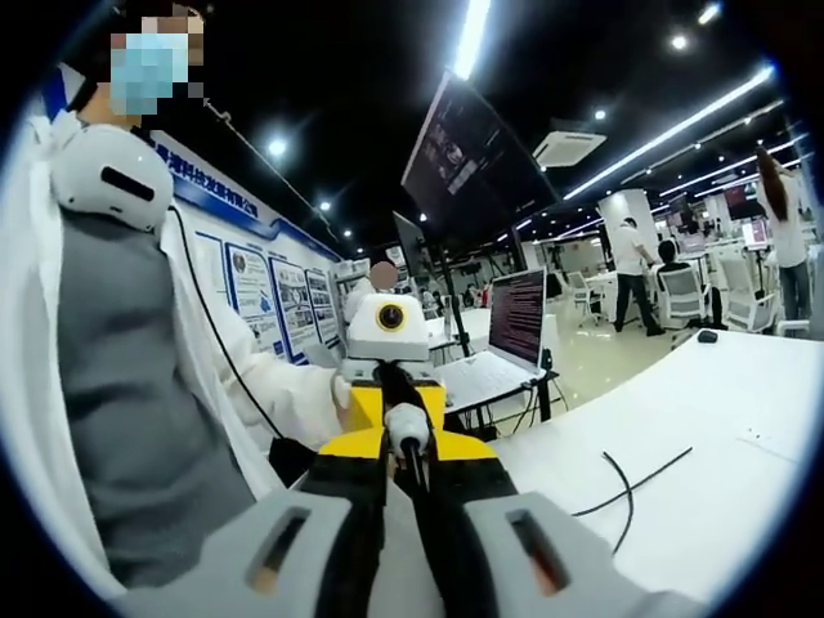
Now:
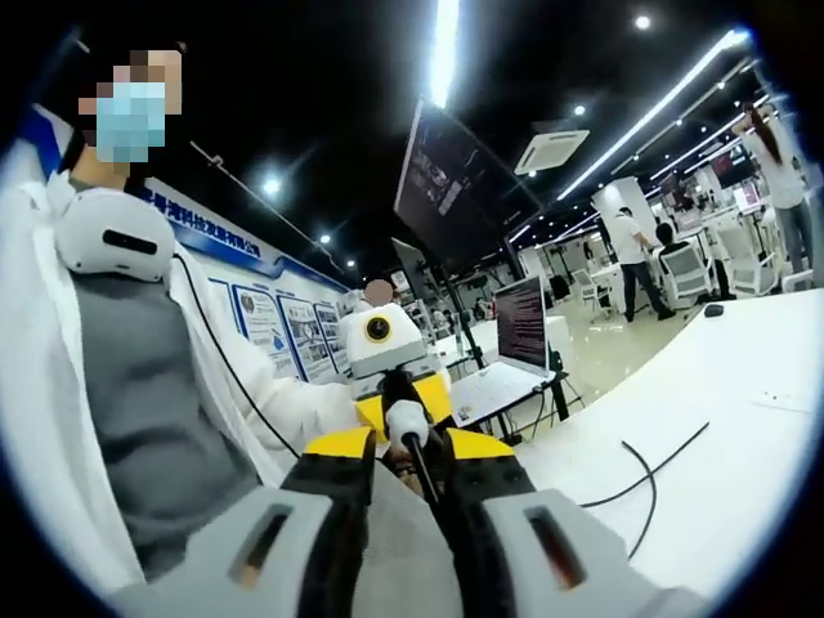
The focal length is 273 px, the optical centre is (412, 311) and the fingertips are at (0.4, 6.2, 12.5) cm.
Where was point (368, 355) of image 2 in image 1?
[372, 340]
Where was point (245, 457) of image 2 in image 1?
[218, 426]
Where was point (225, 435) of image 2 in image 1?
[200, 400]
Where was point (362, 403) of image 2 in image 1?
[358, 390]
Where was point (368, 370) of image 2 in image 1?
[365, 353]
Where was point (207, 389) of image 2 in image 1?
[187, 349]
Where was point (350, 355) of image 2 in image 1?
[350, 333]
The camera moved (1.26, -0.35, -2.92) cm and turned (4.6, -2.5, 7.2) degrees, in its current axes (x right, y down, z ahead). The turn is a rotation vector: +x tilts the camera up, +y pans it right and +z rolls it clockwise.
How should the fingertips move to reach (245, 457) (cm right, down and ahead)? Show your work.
In image 1: (218, 426)
Lens distortion: too large to triangulate
Depth by eye ~ 23.1 cm
Right of the camera ~ -18.7 cm
Down from the camera ~ 16.4 cm
From the fingertips = (right, down, depth) - fingertips = (-18.7, 16.4, 23.1) - (0.4, 6.2, 12.5) = (-19.1, 10.2, 10.6) cm
Between the fingers? no
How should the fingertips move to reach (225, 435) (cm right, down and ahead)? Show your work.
In image 1: (200, 400)
Lens distortion: too large to triangulate
Depth by eye ~ 22.6 cm
Right of the camera ~ -20.6 cm
Down from the camera ~ 13.8 cm
From the fingertips = (right, down, depth) - fingertips = (-20.6, 13.8, 22.6) - (0.4, 6.2, 12.5) = (-21.0, 7.6, 10.1) cm
Between the fingers? no
